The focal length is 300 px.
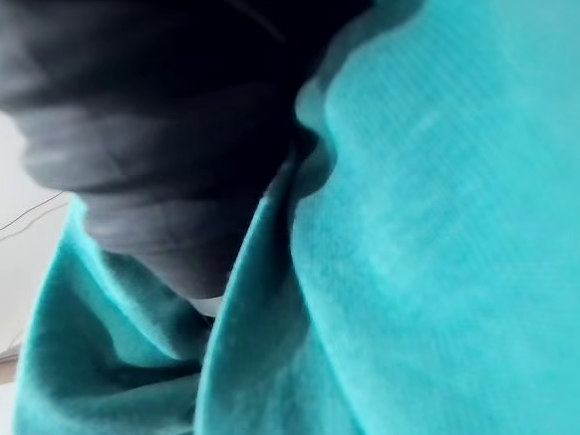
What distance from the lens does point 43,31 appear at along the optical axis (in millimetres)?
80

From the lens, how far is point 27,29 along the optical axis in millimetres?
80

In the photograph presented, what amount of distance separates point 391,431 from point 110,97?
0.299 feet

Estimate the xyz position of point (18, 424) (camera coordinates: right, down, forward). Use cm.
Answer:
(-6.7, 5.1, 7.0)

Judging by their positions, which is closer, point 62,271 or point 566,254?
point 566,254

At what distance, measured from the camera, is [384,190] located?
5.2cm

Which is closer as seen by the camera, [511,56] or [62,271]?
[511,56]

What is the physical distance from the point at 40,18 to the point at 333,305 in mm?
102

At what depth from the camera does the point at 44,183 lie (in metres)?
0.07

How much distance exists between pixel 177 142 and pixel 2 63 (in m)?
0.07

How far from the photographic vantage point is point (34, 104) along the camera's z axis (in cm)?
5.6

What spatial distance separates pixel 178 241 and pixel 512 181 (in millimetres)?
64

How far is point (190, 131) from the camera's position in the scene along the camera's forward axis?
0.191ft

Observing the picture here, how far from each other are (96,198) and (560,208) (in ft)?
0.28

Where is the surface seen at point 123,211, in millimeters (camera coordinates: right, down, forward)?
(-37, -1, 67)

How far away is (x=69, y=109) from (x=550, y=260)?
0.278ft

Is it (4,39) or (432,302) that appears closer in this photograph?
(432,302)

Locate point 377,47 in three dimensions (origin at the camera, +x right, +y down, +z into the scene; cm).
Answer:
(1.3, -2.6, 4.7)

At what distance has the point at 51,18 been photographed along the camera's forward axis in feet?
0.26

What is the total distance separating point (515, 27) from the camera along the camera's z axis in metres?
0.04

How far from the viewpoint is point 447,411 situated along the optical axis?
59mm
